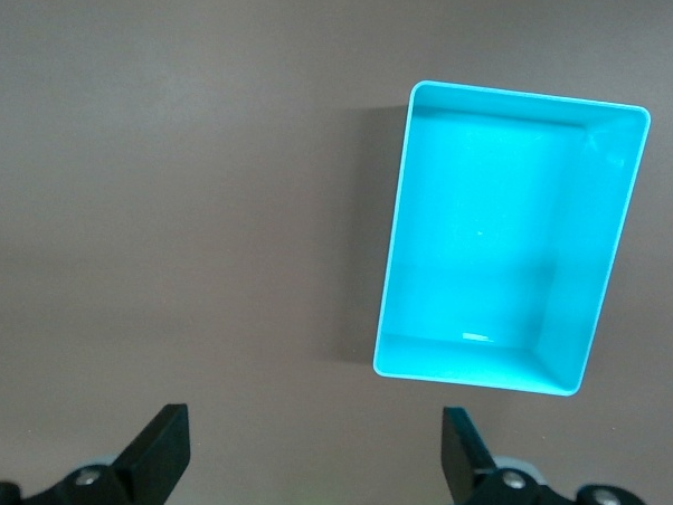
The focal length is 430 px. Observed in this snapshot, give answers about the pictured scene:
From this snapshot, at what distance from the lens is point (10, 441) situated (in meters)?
0.644

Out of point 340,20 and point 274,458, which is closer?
point 340,20

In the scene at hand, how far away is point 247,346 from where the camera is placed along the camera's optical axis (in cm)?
59.6

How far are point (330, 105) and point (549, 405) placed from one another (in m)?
0.503

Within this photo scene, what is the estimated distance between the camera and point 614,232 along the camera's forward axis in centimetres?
44.4

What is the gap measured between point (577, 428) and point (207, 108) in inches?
26.06

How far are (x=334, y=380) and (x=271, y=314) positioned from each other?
12.9 centimetres

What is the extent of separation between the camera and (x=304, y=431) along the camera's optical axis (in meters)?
0.621

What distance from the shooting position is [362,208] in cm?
54.9

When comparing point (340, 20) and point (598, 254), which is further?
point (340, 20)

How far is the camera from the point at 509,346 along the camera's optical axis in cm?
58.2

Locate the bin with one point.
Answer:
(392, 270)

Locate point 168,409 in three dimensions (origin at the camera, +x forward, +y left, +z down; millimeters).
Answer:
(144, 56, 52)

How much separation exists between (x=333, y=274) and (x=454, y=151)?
21.7 centimetres

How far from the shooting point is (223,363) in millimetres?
603

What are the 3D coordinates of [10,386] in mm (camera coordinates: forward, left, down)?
(623, 467, 192)

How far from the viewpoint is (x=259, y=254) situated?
1.862 ft

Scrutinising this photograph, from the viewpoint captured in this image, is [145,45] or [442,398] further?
[442,398]
